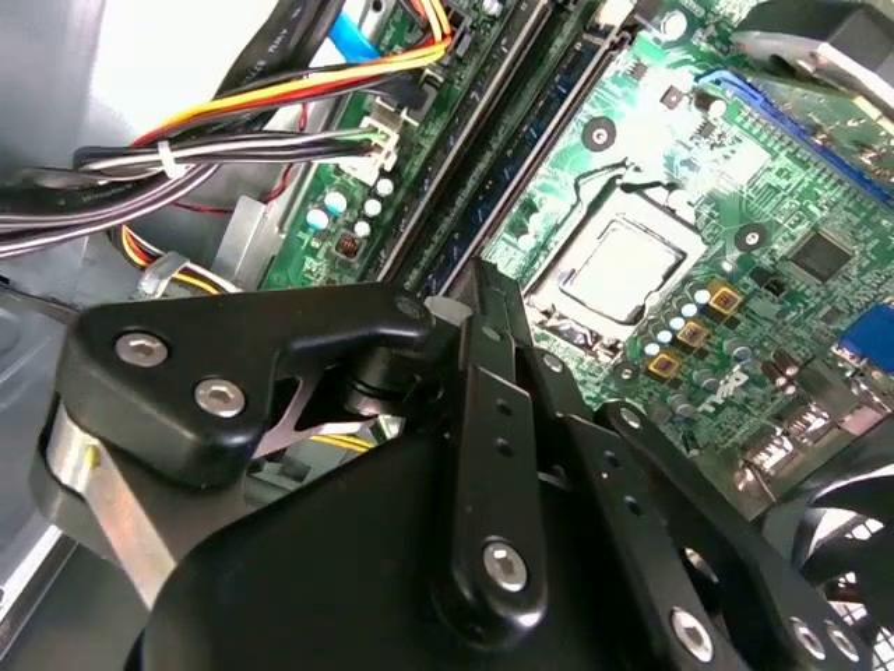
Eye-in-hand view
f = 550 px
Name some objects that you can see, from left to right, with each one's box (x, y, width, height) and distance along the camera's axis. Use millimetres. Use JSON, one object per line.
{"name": "black cable bundle", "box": [0, 0, 344, 259], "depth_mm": 136}
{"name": "green motherboard", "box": [265, 0, 629, 484], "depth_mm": 212}
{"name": "blue cable", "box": [328, 13, 52, 50], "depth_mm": 142}
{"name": "blue connector", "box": [696, 68, 198, 139], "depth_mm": 173}
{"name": "blue connector", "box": [840, 303, 54, 72], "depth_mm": 230}

